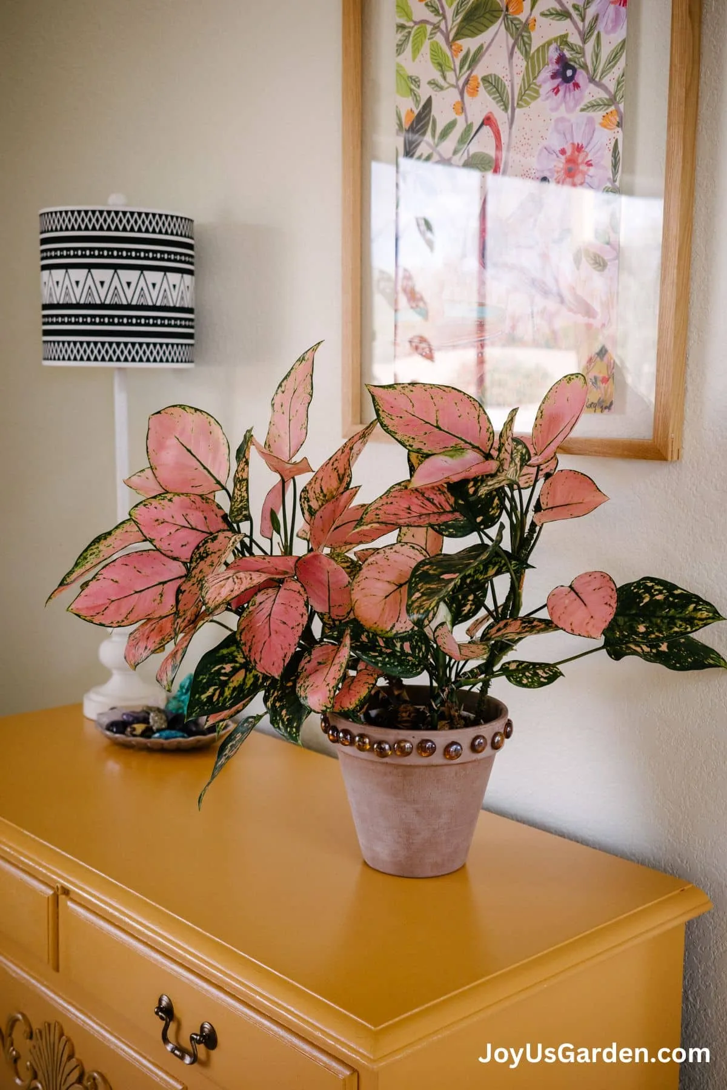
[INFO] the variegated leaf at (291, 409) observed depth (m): 1.63
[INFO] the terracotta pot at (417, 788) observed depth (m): 1.63
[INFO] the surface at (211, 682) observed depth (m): 1.56
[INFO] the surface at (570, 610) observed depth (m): 1.54
